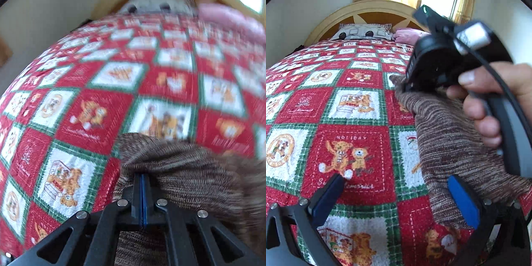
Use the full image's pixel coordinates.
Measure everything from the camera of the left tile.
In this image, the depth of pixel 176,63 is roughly 23.8 centimeters.
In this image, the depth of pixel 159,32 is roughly 37.3 centimeters.
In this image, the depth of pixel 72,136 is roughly 16.8 centimeters.
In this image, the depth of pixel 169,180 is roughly 10.7 centimeters.
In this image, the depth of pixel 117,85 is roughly 20.7 centimeters.
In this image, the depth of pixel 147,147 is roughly 12.1 centimeters.
